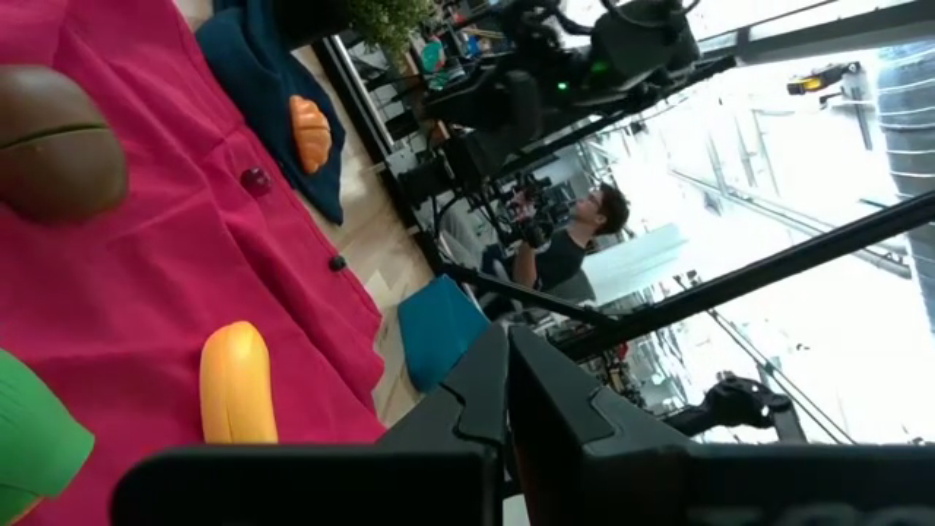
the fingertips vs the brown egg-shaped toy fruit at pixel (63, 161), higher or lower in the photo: lower
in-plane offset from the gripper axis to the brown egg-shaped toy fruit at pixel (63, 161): left: 0.173 meters, then up: 0.031 meters
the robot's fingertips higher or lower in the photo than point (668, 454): higher
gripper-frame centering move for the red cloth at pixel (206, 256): left: 0.170 meters, then down: 0.035 meters
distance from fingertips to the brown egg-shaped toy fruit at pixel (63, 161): 0.199 meters
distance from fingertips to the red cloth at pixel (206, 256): 0.244 meters
